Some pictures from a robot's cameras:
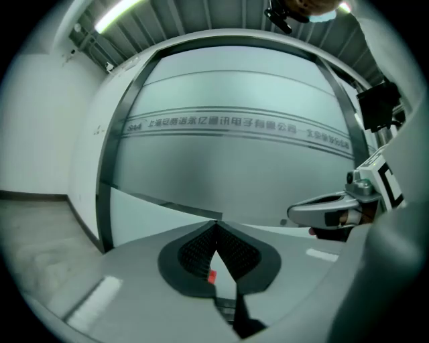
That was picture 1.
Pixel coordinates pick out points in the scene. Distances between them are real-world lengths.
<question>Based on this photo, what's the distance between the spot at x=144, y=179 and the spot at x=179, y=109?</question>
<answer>50.3 cm.</answer>
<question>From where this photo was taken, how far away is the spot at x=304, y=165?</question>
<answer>43.5 cm.</answer>
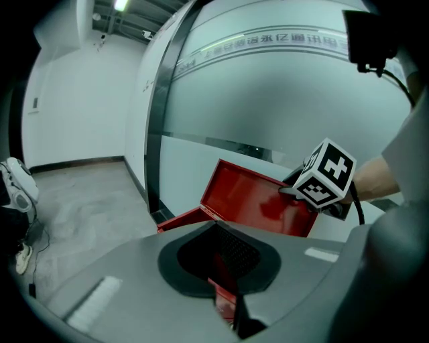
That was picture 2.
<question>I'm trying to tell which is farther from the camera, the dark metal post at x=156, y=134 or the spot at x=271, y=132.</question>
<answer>The dark metal post at x=156, y=134.</answer>
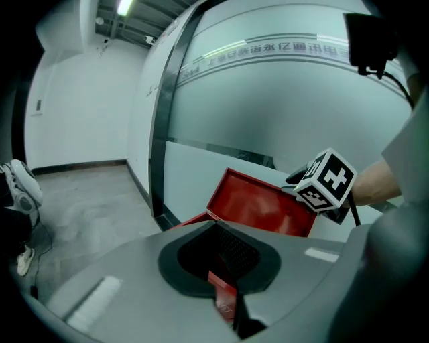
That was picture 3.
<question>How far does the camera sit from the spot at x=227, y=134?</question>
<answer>46.1 cm.</answer>
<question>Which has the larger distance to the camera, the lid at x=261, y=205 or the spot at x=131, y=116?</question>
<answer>The spot at x=131, y=116.</answer>
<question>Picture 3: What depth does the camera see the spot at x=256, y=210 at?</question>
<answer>31.7 cm.</answer>
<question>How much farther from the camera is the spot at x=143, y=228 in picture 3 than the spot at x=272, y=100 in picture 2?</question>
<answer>46.0 cm.</answer>
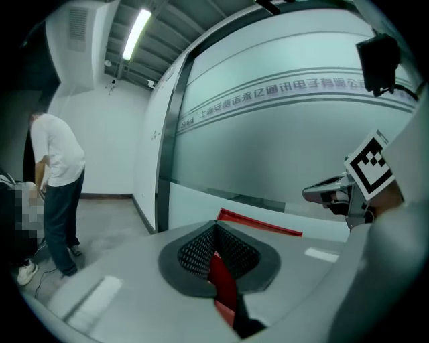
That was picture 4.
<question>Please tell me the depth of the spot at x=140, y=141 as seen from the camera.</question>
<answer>191.9 cm.</answer>
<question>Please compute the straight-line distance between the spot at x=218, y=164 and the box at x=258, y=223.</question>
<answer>35.0 cm.</answer>
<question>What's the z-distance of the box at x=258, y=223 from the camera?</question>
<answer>37.7 cm.</answer>
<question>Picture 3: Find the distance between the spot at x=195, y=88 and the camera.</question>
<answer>55.8 cm.</answer>
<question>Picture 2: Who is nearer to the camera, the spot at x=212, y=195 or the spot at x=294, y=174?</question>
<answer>The spot at x=294, y=174.</answer>
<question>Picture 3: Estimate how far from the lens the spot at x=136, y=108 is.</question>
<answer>131.9 cm.</answer>
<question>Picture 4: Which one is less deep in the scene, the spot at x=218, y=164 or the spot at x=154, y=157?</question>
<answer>The spot at x=218, y=164.</answer>
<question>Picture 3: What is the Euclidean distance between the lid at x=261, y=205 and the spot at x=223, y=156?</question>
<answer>27.5 cm.</answer>
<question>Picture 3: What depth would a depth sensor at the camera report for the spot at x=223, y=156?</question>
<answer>48.2 cm.</answer>
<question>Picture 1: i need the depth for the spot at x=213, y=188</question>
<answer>49.6 cm.</answer>
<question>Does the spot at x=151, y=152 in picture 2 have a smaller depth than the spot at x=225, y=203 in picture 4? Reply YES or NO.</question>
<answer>NO.</answer>
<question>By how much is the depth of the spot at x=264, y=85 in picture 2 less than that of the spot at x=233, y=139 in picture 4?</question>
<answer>22.5 cm.</answer>
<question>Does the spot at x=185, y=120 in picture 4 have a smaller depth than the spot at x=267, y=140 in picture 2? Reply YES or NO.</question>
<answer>NO.</answer>
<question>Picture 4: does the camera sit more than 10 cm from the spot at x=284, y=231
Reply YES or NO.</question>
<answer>YES.</answer>
